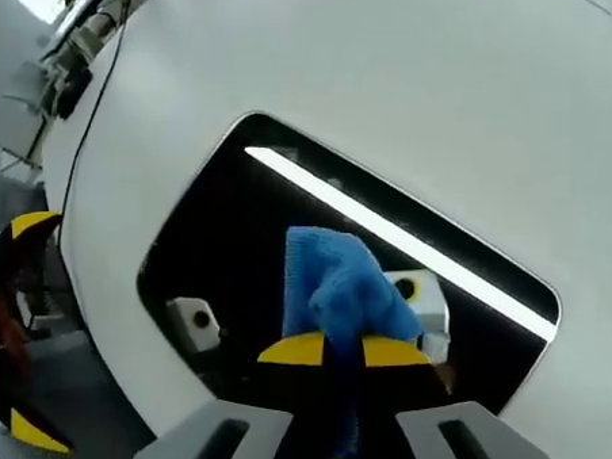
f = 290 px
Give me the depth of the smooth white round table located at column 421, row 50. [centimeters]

Estimated at 15.7 centimeters.

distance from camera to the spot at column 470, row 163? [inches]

I'd say 5.3 inches.

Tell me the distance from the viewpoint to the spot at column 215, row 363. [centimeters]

It's 15.4 centimeters away.

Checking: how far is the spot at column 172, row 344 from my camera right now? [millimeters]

The depth is 167 millimeters.

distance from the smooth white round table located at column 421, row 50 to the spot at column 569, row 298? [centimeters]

About 18.3 centimeters, straight-line.

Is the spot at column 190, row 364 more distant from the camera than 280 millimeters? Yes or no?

no

